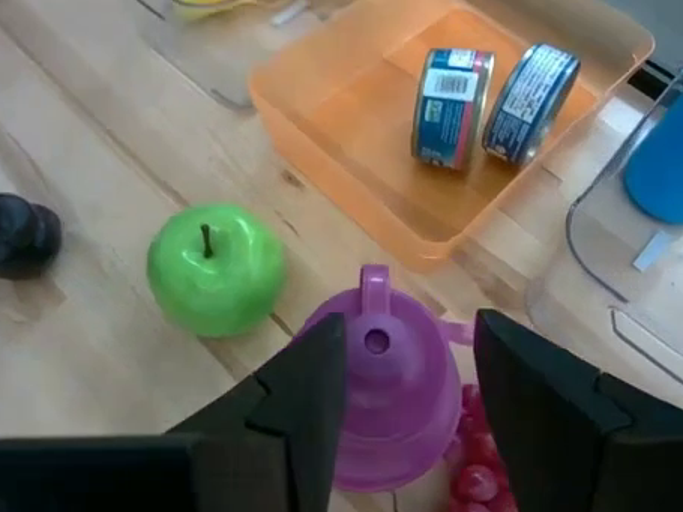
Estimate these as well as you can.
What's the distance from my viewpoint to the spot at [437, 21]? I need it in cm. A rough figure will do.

approx. 44 centimeters

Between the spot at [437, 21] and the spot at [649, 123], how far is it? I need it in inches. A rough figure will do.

approx. 8 inches

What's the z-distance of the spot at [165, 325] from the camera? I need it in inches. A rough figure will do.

approx. 13 inches

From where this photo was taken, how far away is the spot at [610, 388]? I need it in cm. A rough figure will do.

approx. 7 centimeters

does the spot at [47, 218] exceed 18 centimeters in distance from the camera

yep

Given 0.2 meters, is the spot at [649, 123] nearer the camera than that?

nope

